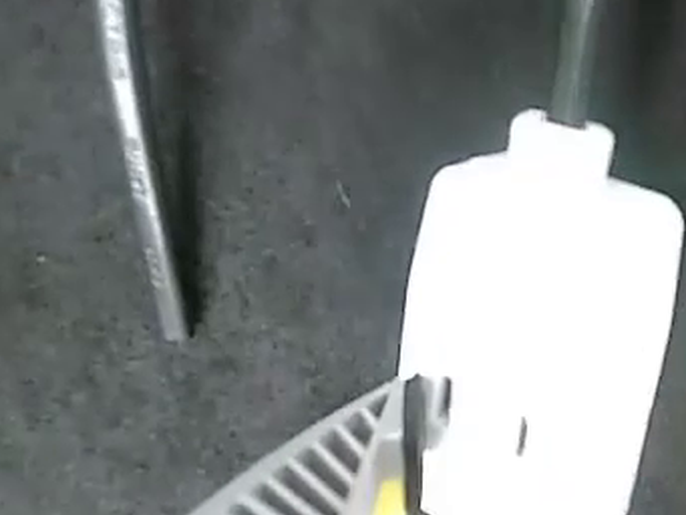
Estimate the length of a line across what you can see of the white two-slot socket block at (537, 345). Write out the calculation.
Physical size ≈ 3.2 cm
Edges: (405, 314), (658, 375)
Apparent size = √((658 − 405)² + (375 − 314)²) = 260 px
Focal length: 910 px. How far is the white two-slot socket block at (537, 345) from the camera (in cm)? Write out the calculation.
Depth = focal length × physical size ÷ apparent size = 910 × 3.2 ÷ 260 = 11.2 cm
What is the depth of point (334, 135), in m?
0.123
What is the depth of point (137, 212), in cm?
12.7
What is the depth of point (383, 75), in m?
0.120
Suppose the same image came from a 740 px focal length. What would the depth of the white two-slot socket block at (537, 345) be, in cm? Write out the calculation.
Depth = focal length × physical size ÷ apparent size = 740 × 3.2 ÷ 260 = 9.1 cm
